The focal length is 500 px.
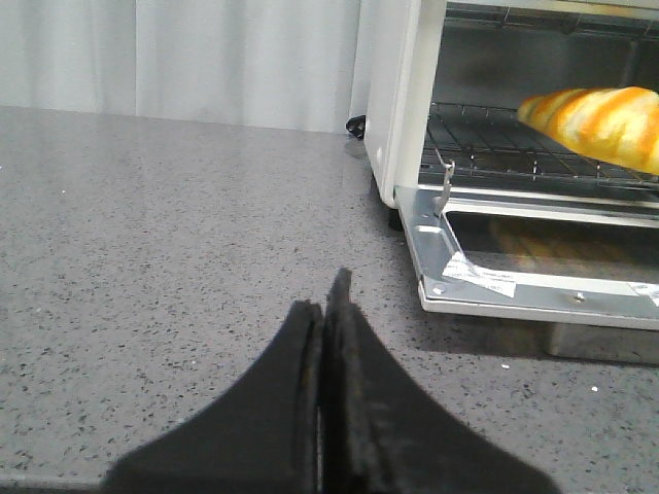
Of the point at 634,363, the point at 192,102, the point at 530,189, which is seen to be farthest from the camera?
the point at 192,102

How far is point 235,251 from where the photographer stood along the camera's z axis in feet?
1.205

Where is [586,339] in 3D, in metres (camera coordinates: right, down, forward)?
(0.136, 0.061, 0.270)

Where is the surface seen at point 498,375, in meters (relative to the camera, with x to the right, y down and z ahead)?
(0.086, 0.077, 0.260)

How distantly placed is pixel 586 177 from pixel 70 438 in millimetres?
435

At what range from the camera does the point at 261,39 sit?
71.5 centimetres

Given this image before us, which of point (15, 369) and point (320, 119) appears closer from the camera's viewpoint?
point (15, 369)

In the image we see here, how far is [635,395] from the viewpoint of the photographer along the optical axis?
10.01 inches

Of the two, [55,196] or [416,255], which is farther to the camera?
[55,196]

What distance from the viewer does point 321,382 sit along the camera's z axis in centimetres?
10.5

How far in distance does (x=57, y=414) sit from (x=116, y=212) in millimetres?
230

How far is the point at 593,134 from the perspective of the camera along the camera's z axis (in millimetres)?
368

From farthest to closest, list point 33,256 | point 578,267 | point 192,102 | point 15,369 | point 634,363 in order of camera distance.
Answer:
point 192,102, point 578,267, point 33,256, point 634,363, point 15,369

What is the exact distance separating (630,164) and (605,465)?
23.2 cm

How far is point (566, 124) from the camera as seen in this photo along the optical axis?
38.8cm

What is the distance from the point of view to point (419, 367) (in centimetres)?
26.0

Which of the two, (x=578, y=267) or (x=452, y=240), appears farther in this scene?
(x=578, y=267)

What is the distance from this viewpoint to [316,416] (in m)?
0.087

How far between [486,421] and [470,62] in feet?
1.544

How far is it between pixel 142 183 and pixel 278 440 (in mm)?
464

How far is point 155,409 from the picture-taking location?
219 millimetres

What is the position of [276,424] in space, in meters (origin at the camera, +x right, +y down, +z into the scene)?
(-0.007, 0.027, 0.068)

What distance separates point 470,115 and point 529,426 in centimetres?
44.8
